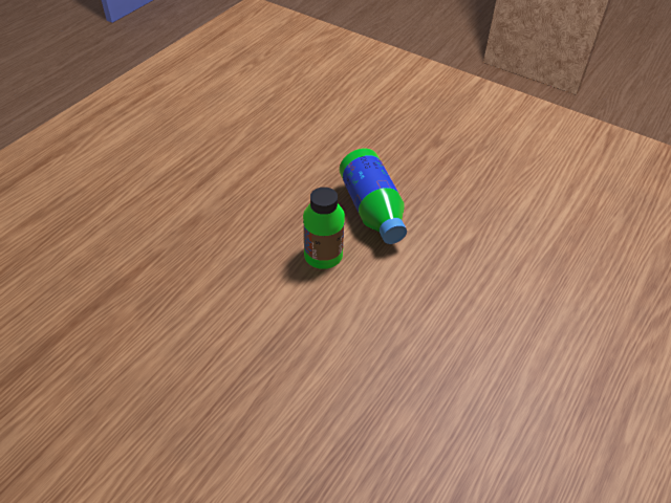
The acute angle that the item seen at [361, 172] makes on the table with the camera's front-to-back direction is 19 degrees.
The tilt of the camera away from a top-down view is 42 degrees.
